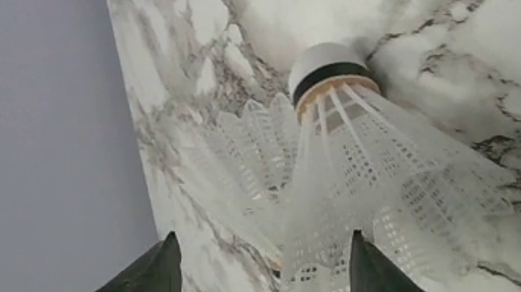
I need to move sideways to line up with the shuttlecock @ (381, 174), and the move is 32 millimeters right.
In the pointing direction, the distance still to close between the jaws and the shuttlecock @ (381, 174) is 28 millimeters.
